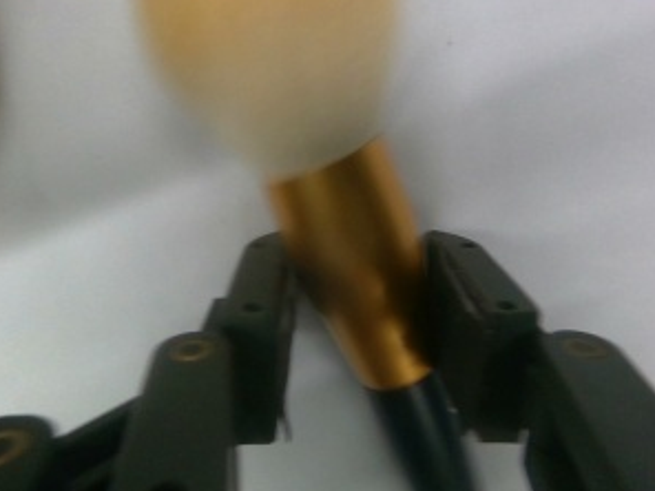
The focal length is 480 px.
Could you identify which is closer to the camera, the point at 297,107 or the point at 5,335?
the point at 297,107

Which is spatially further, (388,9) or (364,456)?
(364,456)

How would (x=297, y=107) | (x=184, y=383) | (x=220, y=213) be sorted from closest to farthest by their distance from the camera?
(x=184, y=383) → (x=297, y=107) → (x=220, y=213)

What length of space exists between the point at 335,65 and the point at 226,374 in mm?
53

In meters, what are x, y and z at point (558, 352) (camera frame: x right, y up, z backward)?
(0.031, -0.014, -0.064)

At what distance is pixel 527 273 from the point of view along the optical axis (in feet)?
0.352

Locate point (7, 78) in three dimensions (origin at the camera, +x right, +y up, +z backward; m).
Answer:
(-0.065, 0.034, -0.094)

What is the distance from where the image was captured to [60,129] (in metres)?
0.097

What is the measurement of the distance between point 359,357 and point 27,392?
8.0 cm

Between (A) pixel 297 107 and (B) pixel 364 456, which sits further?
(B) pixel 364 456

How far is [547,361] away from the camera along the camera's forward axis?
6.4 centimetres

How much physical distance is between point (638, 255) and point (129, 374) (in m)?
0.117

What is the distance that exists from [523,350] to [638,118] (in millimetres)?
64

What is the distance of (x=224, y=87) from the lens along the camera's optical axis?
81mm

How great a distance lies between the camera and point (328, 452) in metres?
0.115

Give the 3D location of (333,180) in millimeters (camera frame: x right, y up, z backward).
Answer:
(1, 11, -78)

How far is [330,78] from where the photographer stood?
0.265ft

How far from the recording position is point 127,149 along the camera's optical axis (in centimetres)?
9.8

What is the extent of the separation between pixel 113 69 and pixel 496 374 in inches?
3.54

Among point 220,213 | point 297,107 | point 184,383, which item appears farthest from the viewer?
point 220,213

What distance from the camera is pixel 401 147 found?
100mm

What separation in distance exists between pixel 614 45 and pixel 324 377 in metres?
0.093

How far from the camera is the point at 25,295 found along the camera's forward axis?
0.104 m
